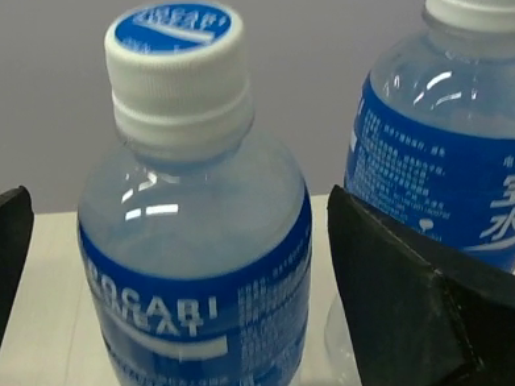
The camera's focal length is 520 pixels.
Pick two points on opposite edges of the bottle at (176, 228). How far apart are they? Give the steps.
True span ≈ 5.5 cm
Edges: (78, 228), (310, 228)
Span in pixels = 310 − 78 = 232 px
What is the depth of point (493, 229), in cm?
15.5
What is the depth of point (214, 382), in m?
0.130
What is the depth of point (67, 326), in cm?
28.7
